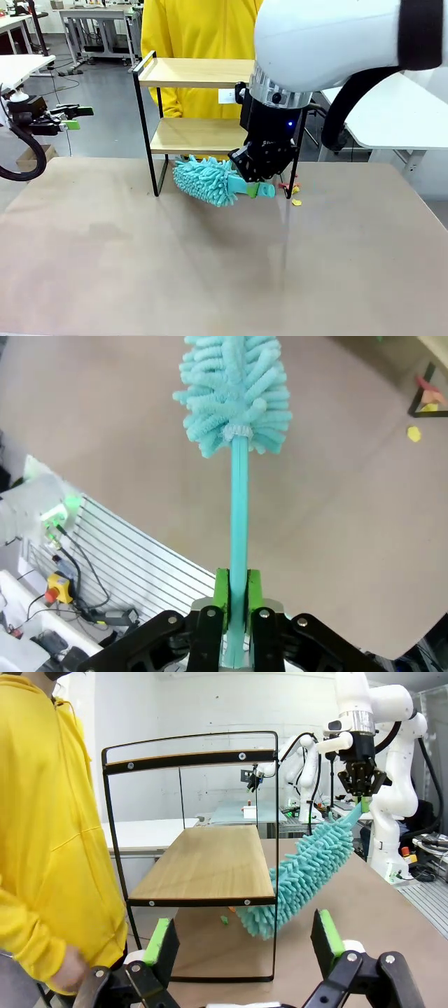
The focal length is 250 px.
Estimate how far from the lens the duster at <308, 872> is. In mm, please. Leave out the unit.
416
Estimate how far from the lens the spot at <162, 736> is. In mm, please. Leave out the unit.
3245
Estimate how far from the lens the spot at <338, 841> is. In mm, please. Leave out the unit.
427
